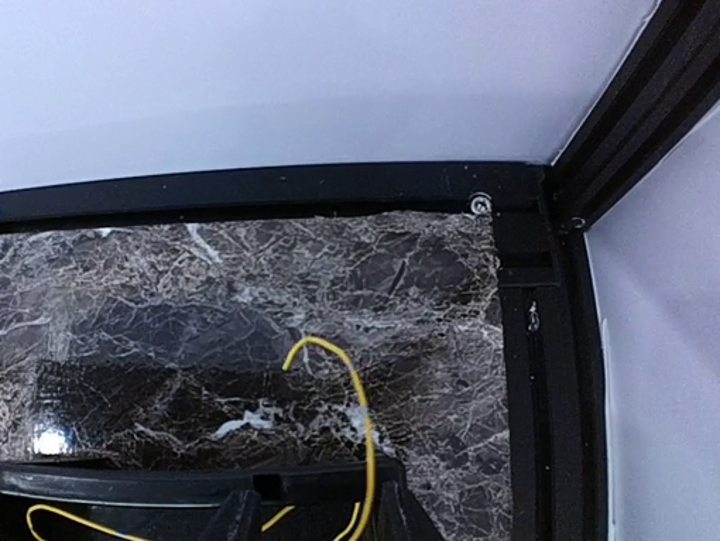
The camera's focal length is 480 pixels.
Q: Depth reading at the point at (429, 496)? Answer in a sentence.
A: In camera coordinates, the point at (429, 496) has a depth of 0.184 meters.
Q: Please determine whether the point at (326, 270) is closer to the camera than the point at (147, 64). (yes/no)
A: no
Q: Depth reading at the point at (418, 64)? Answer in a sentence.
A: The depth of the point at (418, 64) is 0.183 meters.
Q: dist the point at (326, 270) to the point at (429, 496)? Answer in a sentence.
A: In the real scene, the point at (326, 270) and the point at (429, 496) are separated by 0.107 meters, point to point.
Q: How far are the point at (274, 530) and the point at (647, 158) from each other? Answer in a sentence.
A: The point at (274, 530) and the point at (647, 158) are 0.226 meters apart.
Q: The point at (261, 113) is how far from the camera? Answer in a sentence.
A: Seen from the camera, the point at (261, 113) lies at a depth of 0.207 meters.
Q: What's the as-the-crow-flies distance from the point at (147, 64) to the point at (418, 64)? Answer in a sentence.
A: The estimated distance from the point at (418, 64) to the point at (147, 64) is 0.109 meters.
